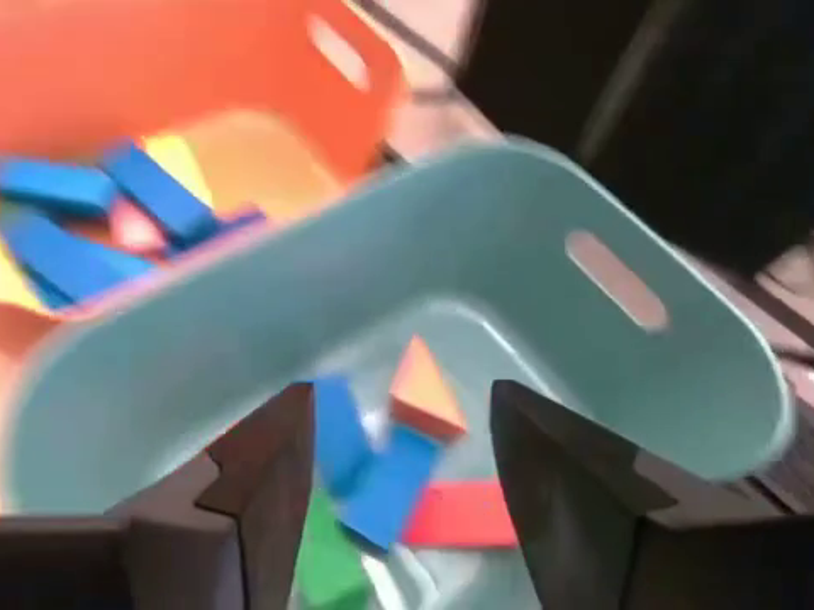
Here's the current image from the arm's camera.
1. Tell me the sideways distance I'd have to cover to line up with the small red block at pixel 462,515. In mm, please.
45 millimeters right
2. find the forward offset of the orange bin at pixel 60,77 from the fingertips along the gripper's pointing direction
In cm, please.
approx. 27.1 centimeters
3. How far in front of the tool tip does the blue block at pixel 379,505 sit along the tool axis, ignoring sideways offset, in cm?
approx. 12.3 centimeters
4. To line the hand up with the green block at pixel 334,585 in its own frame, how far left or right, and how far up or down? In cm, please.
1.8 centimeters left; 13.7 centimeters down
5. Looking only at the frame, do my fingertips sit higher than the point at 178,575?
yep
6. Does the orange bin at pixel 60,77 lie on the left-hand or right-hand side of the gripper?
left
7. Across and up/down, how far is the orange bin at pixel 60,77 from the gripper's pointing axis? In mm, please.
192 millimeters left; 70 millimeters up
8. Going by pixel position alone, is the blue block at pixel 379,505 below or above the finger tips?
below
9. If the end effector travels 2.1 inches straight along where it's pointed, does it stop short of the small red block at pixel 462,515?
yep
